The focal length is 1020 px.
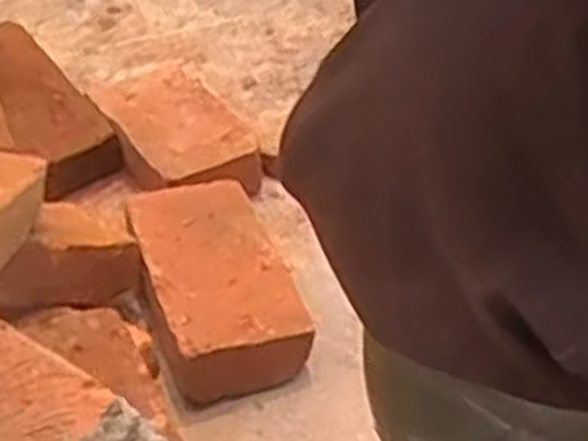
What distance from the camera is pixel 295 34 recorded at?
1.309 meters

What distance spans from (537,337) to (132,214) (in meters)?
0.617

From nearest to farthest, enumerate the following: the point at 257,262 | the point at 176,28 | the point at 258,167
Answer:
the point at 257,262, the point at 258,167, the point at 176,28

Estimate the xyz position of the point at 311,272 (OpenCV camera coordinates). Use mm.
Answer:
(16, 47, 918)

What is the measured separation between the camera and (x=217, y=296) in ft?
2.627

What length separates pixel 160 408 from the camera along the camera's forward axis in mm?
667

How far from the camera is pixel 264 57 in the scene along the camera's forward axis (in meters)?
1.260

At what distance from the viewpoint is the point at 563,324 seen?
0.307m

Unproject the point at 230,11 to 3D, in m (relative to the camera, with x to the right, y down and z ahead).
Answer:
(-0.086, -0.284, 1.392)

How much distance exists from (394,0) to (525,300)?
0.321 ft

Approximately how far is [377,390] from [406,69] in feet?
0.622

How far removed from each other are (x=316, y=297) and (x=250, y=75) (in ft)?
1.332

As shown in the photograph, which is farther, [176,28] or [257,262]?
[176,28]

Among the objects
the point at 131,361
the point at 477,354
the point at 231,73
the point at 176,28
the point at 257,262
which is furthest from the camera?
the point at 176,28

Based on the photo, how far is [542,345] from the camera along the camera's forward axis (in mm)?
314

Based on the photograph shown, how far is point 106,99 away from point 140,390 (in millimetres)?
467

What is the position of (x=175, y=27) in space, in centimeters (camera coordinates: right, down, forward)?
(-15.6, -25.4, 135.3)

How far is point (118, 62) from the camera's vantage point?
1.266 m

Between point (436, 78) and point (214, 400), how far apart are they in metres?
0.537

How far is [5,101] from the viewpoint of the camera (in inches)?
41.32

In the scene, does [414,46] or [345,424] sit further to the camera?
[345,424]

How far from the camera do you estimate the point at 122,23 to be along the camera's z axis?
53.68 inches

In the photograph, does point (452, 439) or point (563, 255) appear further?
point (452, 439)
